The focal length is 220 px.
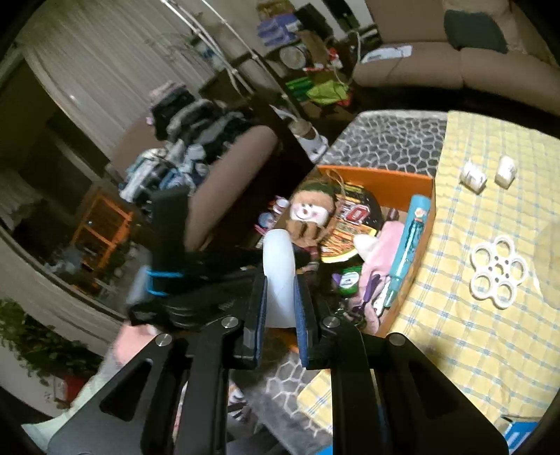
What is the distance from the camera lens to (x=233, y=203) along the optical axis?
94.4 cm

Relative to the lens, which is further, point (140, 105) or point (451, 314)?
point (140, 105)

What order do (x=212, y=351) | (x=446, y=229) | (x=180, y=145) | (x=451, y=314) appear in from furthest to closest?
(x=180, y=145)
(x=446, y=229)
(x=451, y=314)
(x=212, y=351)

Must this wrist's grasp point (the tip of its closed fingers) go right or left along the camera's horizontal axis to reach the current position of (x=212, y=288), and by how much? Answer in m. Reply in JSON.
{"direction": "left", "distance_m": 0.050}

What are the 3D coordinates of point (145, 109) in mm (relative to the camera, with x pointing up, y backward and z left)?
(794, -1111, 903)

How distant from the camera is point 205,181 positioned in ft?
3.091

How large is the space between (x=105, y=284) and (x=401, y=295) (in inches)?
139.09

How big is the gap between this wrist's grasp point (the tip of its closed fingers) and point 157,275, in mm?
89

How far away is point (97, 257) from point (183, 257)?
3.341 m

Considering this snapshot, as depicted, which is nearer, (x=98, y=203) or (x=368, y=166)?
(x=368, y=166)

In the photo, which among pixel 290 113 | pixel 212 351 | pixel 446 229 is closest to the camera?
pixel 212 351

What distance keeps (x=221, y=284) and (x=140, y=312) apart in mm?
70

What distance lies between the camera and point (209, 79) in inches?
48.54

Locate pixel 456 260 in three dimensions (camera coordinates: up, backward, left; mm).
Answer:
(-54, -249, -276)

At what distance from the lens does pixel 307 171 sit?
1195 millimetres

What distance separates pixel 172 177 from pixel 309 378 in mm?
939

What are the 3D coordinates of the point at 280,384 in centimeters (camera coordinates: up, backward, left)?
(-27.0, -29.9, -0.4)

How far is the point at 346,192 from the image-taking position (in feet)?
1.274

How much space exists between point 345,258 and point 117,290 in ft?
10.770

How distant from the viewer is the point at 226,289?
0.496 ft

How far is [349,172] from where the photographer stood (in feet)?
1.236

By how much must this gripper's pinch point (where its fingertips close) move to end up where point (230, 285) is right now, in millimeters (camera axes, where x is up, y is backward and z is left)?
(-8, -28, 37)

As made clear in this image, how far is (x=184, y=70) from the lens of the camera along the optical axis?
113.3cm

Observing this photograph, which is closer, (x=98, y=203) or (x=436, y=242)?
(x=436, y=242)

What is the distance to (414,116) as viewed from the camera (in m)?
0.465

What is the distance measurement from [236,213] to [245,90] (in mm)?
697

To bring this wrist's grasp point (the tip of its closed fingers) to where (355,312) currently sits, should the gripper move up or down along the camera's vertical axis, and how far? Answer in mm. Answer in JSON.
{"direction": "down", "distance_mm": 87}
